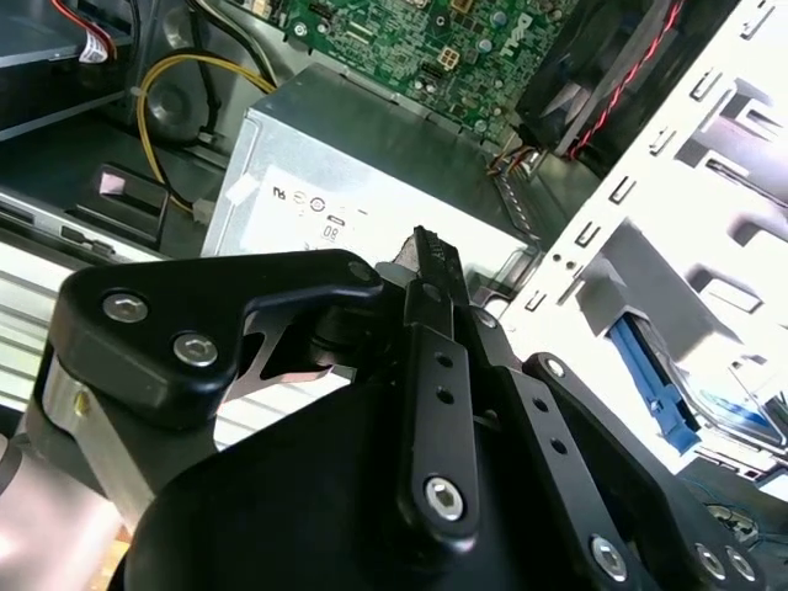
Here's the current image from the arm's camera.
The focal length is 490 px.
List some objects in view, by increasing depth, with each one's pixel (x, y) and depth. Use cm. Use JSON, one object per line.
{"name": "black cooling fan", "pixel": [602, 40], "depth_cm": 20.4}
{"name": "silver power supply unit", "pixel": [323, 160], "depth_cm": 20.5}
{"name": "red and black cable", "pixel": [104, 37], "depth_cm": 26.4}
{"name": "yellow cable", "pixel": [164, 64], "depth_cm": 28.2}
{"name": "green circuit board", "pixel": [469, 63], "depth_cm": 30.5}

